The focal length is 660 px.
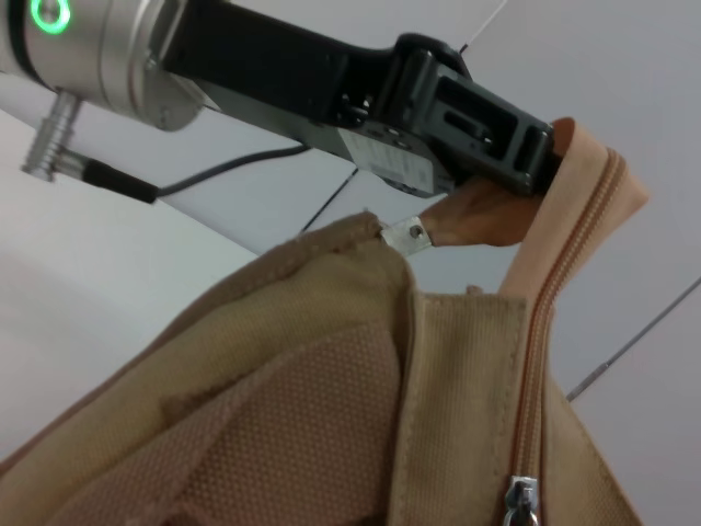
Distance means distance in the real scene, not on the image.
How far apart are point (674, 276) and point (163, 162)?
52.2 centimetres

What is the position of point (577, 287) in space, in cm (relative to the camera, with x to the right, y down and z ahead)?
(18.4, 1.9, 55.7)

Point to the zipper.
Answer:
(540, 318)

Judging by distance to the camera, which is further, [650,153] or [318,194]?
[318,194]

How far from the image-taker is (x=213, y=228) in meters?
0.798

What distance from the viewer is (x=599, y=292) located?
0.543 m

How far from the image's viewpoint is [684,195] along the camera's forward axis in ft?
1.741

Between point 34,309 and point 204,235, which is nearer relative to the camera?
point 34,309

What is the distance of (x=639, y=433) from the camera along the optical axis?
1.579 feet

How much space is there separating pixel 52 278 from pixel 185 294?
0.146 m

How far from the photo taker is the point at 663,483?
0.464m

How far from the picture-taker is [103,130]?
0.695 m

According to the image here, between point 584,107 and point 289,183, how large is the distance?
13.54 inches

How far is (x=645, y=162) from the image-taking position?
56.6 centimetres

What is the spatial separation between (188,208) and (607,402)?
1.638 ft

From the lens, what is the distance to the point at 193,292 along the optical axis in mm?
665

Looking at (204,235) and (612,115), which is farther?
(204,235)

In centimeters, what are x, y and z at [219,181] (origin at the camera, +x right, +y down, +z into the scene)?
(-16.0, -9.6, 76.8)
